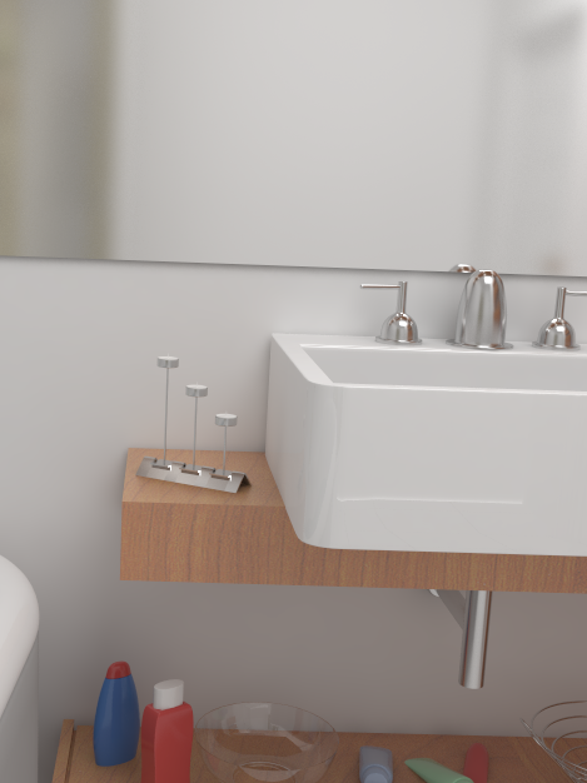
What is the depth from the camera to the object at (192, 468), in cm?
176.0
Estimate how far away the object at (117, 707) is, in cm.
195.4
